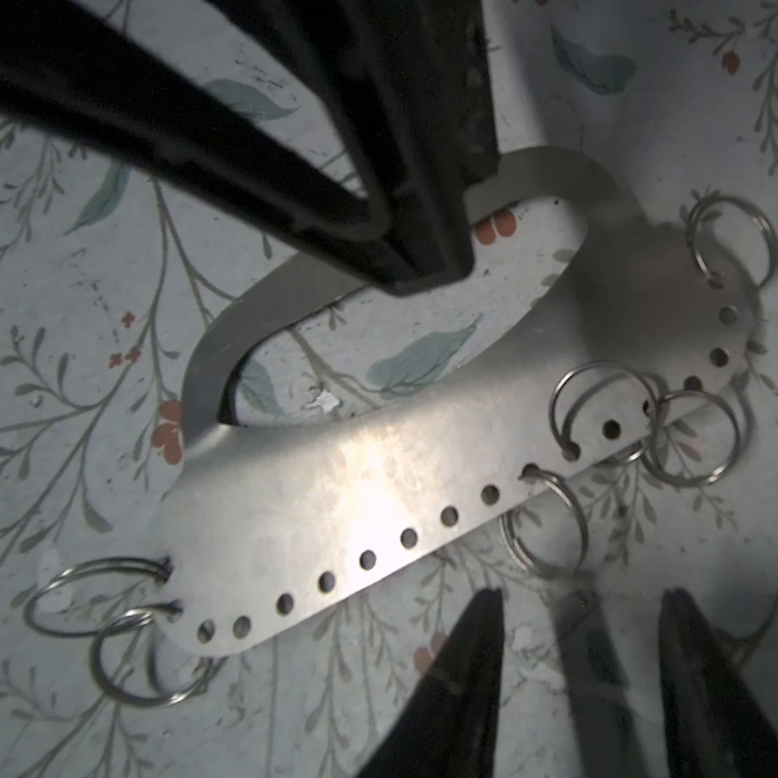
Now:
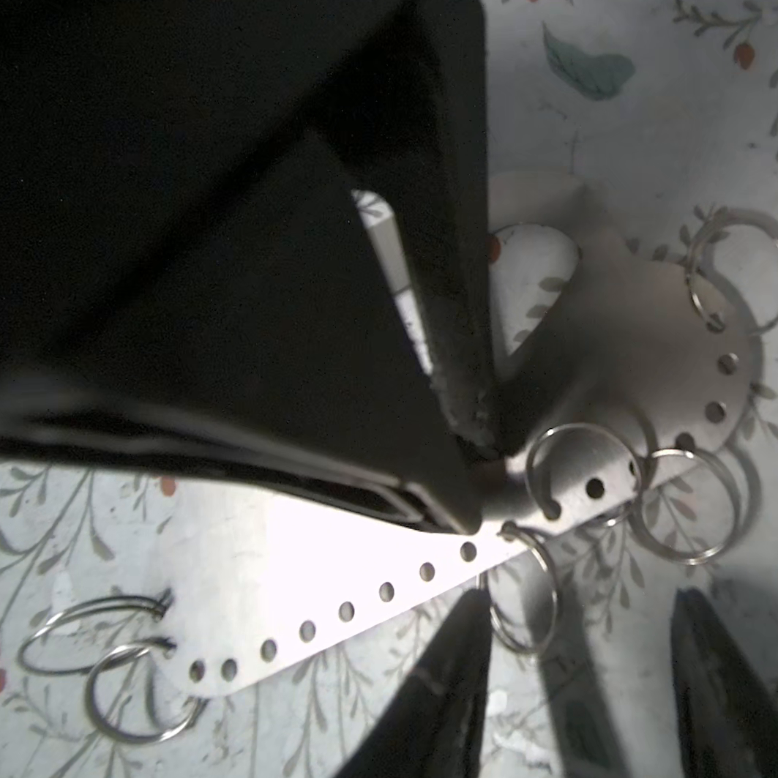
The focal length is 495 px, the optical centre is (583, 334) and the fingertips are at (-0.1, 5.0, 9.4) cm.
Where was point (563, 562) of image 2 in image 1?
[582, 503]
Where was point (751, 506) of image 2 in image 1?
[748, 445]
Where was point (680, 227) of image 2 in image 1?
[679, 206]
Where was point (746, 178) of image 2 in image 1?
[735, 166]
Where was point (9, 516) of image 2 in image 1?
out of view
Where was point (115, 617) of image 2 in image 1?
[114, 588]
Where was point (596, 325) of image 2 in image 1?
[605, 288]
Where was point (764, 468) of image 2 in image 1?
[758, 412]
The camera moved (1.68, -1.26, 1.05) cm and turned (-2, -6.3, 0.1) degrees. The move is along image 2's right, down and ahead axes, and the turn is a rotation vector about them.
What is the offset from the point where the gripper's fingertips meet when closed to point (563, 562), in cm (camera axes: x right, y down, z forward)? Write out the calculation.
Same point in image 1: (582, 503)
Lens distortion: small
With the camera's turn undone = (582, 503) rotated by (2, 6.3, -0.1) degrees = (637, 485)
Parallax in y = 485 − 562 = -77 px
Pixels from centre = 485 − 334 = 151 px
Depth = (focal length × move down − pixels from centre × move ahead) / parallax = (495 × (-1.26) − 151 × 1.05) / (-77) = (-623.7 − 158.55) / (-77) = -782.25 / (-77) = 10.2 cm
Right of the camera ≈ -0.4 cm
Down from the camera ≈ 4.4 cm
From the fingertips = (right, down, depth) − fingertips = (-0.4, 4.4, 10.2) − (-0.1, 5.0, 9.4) = (-0.3, -0.6, 0.8) cm
Would closing now pinch that exact spot? maybe
